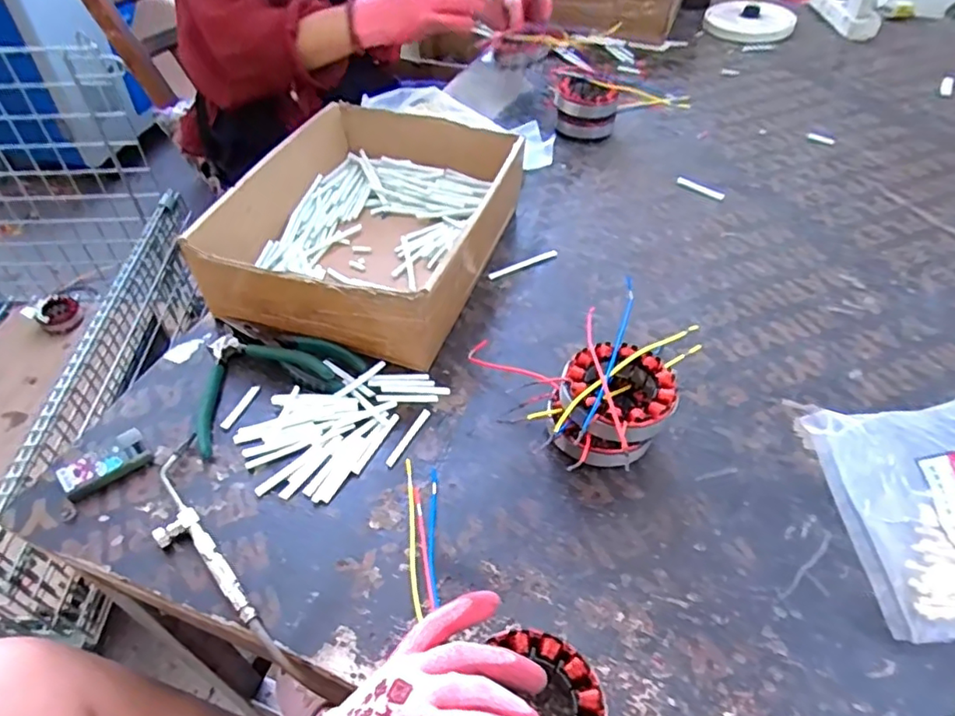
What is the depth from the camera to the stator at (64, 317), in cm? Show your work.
Edges: (41, 313), (83, 313)
Physical size parallel to the image plane ~ 9.2 cm
Size in the image = 83 - 41 = 42 px
Focal length ~ 580 px
Distance = focal length * physical size / size in the image = 580 * 9.2 / 42 = 127.0 cm
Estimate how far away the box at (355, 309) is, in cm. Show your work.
Edges: (182, 234), (464, 309)
Physical size parallel to the image plane ~ 31.1 cm
Size in the image = sqrt((464 - 182)**2 + (309 - 234)**2) = 292 px
Distance = focal length * physical size / size in the image = 580 * 31.1 / 292 = 61.8 cm
